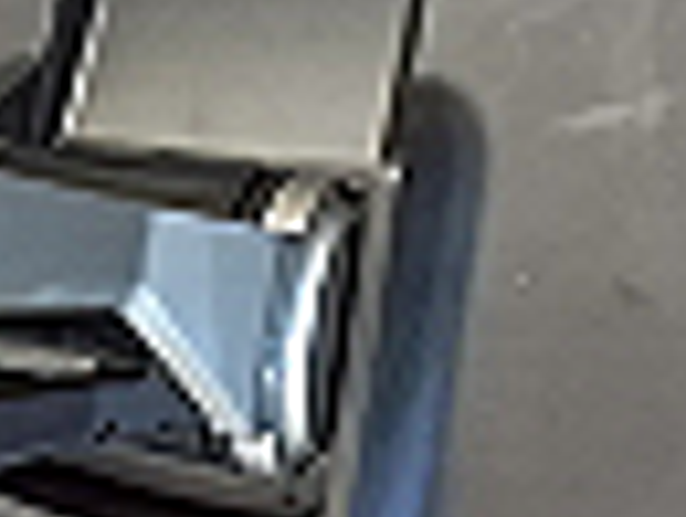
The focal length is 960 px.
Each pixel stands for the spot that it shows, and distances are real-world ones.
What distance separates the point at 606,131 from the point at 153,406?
0.22 m

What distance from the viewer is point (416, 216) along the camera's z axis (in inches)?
15.92

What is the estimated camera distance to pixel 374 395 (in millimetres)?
392

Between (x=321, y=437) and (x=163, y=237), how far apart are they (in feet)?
0.40

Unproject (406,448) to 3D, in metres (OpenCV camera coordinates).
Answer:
(0.024, 0.076, 0.394)

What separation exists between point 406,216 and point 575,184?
0.223ft

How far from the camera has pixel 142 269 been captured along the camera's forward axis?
0.916 feet

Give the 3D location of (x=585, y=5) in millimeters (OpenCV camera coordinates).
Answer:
(98, -106, 419)

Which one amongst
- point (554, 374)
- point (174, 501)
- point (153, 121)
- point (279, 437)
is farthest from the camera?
point (153, 121)

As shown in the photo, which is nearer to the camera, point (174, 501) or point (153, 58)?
point (174, 501)

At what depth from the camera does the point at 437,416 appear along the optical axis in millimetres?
397

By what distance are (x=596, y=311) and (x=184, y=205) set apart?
0.549ft

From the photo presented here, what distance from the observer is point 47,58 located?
48.6 centimetres

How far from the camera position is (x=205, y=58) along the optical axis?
0.50 m

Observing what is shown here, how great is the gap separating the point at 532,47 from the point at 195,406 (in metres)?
0.21

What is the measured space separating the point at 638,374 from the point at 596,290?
0.04m

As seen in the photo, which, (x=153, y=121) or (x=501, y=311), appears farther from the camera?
(x=153, y=121)

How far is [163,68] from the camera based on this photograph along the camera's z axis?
500mm

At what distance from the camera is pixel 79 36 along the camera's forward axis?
505mm

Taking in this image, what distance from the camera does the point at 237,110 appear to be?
48.4cm

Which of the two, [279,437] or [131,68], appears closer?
[279,437]

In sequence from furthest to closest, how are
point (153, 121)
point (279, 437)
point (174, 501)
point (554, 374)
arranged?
point (153, 121)
point (174, 501)
point (554, 374)
point (279, 437)

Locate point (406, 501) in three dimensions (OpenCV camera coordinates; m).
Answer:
(0.024, 0.097, 0.392)
